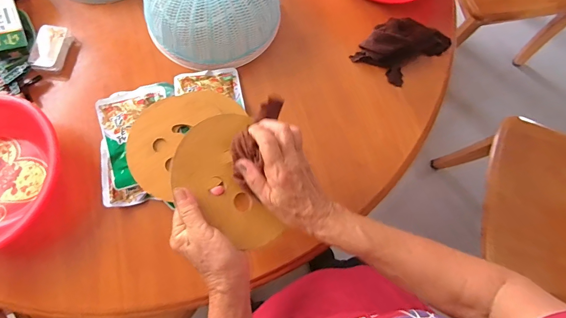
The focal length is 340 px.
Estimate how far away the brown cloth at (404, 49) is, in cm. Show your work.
Edges: (350, 59), (451, 40)
Actual size ~ 17.9 cm
Size in pixels = sqrt((451 - 350)**2 + (59 - 40)**2) = 103 px
Depth = focal length * actual size / size in pixels = 340 * 17.9 / 103 = 59.1 cm
